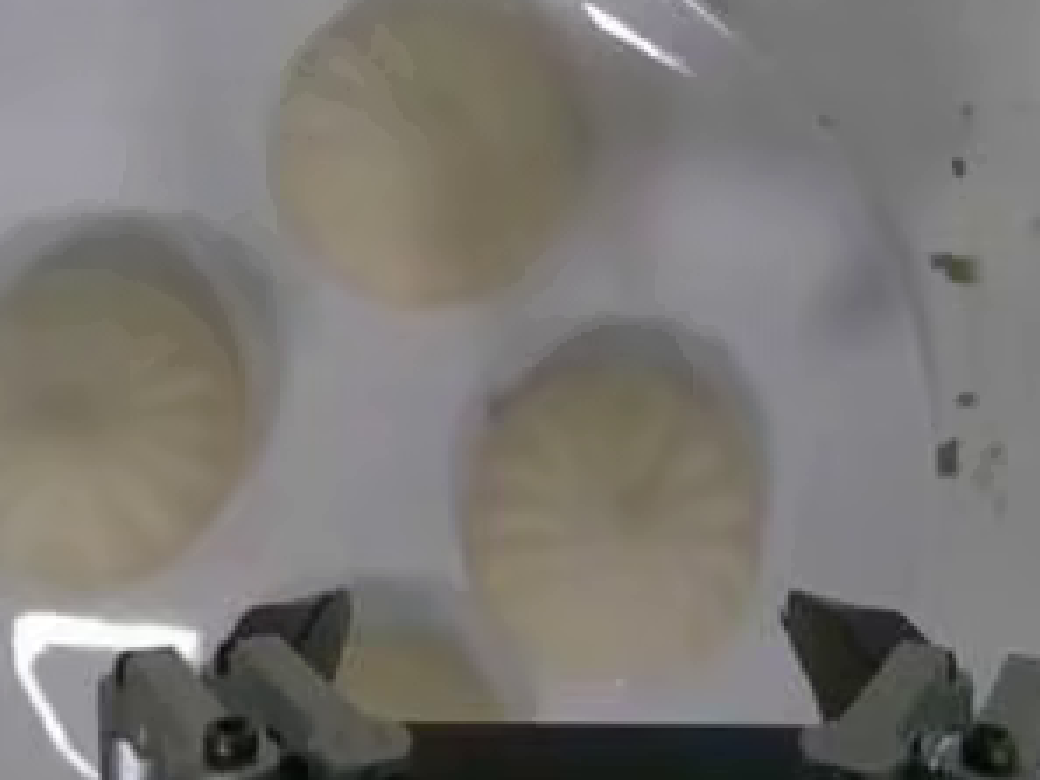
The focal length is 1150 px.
Does the bun near column 439, row 134 fit in 10 cm of space side to side? (yes/no)

yes

